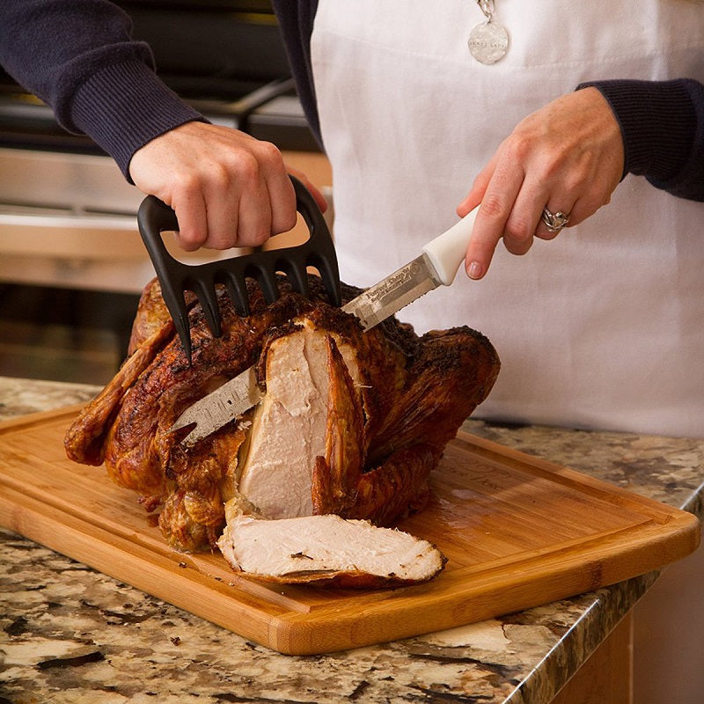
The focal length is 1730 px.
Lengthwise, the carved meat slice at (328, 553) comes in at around 122mm.
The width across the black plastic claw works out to 105mm.
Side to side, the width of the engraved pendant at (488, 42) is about 26mm.
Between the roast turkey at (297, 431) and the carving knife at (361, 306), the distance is 85mm.
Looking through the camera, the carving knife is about 1028mm away.
